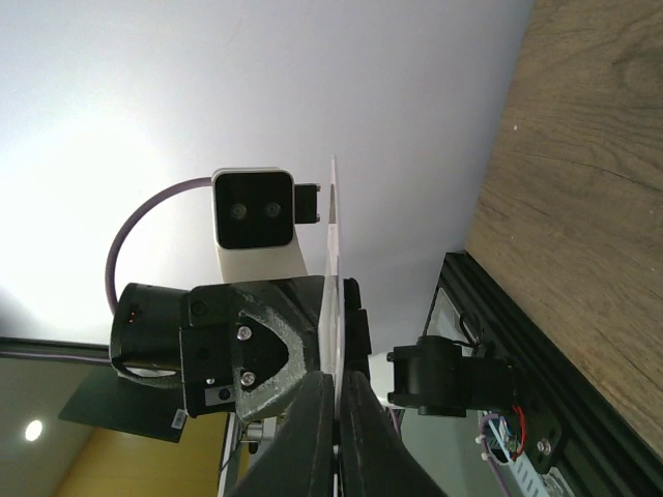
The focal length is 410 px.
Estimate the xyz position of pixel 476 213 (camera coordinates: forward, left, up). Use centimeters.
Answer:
(65.4, -23.8, 5.6)

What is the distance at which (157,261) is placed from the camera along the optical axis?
0.730 meters

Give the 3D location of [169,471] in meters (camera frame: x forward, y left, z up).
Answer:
(3.359, 1.343, -1.874)

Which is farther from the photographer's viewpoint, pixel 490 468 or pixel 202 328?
pixel 490 468

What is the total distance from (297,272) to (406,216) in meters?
0.532

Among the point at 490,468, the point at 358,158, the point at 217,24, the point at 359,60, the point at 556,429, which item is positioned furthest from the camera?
the point at 358,158

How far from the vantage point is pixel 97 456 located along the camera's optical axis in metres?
3.425

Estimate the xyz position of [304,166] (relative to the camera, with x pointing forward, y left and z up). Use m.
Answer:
(0.675, 0.042, 0.137)

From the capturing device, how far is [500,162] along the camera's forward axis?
0.591 m

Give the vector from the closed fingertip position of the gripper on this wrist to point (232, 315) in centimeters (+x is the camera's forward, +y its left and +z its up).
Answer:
(10.5, 5.0, 0.1)

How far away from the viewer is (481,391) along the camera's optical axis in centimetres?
46.3

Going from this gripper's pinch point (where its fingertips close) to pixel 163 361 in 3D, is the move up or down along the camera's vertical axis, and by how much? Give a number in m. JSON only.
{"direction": "down", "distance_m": 0.040}

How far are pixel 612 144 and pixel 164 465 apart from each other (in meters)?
3.951

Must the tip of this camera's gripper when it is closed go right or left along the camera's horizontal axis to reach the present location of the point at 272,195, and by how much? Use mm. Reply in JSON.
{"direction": "left", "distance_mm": 32}

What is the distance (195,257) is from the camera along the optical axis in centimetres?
73.2

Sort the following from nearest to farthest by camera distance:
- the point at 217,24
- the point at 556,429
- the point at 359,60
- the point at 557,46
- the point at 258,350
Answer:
the point at 258,350
the point at 556,429
the point at 557,46
the point at 217,24
the point at 359,60

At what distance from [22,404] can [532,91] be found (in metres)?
3.420

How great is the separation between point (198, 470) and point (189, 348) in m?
3.806

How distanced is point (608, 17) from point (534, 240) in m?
0.242

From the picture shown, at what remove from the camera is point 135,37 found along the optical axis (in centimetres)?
56.4

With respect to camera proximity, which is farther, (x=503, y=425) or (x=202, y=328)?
(x=503, y=425)

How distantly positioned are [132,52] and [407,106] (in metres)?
0.419

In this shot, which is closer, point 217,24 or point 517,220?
point 517,220

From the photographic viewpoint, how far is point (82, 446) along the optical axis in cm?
345.1

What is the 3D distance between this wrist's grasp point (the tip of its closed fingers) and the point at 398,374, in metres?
0.398

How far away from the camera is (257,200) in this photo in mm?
215

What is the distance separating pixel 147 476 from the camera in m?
3.319
